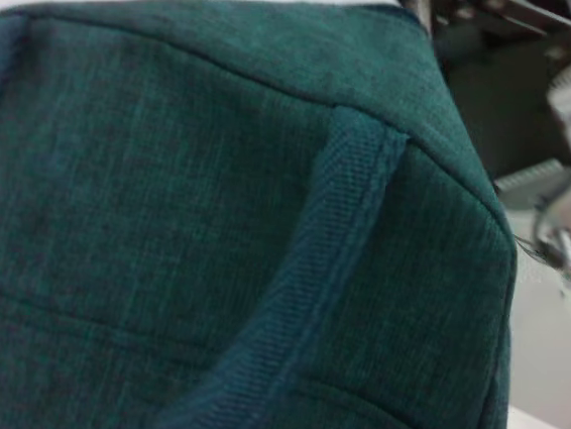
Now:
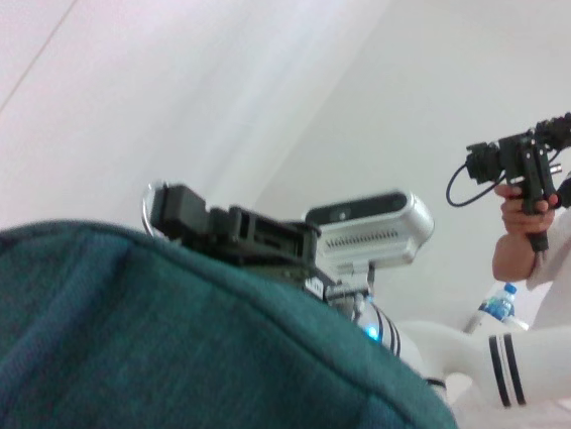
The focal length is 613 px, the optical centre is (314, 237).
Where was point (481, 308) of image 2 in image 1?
out of view
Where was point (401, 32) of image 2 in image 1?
out of view
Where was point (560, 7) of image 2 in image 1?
out of view
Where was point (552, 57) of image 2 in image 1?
out of view
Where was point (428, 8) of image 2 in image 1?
out of view
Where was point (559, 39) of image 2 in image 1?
out of view
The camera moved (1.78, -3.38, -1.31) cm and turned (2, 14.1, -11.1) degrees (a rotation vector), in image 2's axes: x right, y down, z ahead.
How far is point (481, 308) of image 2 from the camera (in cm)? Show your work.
Match in image 1: out of view, so can't triangulate
Depth ≈ 170.6 cm
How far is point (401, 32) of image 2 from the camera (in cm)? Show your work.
Match in image 1: out of view, so can't triangulate
Depth ≈ 166.2 cm
